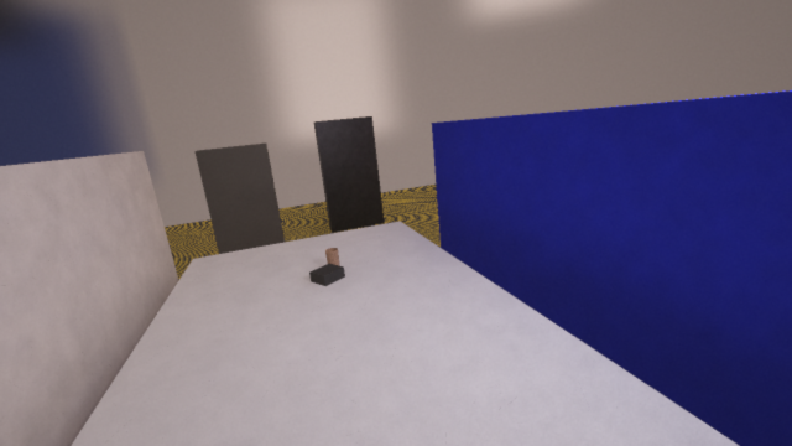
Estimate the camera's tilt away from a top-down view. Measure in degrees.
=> 75 deg
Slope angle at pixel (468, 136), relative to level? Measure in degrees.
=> 90 deg
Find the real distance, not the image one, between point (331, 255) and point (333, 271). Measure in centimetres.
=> 8 centimeters
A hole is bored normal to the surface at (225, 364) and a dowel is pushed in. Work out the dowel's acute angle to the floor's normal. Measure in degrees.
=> 0 deg
